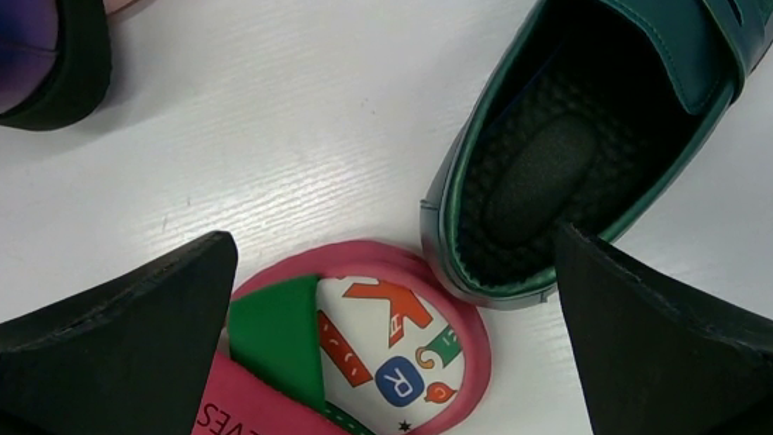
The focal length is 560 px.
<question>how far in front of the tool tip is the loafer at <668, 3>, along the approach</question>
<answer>Looks like 9.2 cm.</answer>
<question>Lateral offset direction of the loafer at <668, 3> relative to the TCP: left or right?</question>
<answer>For the loafer at <668, 3>, it's right.</answer>
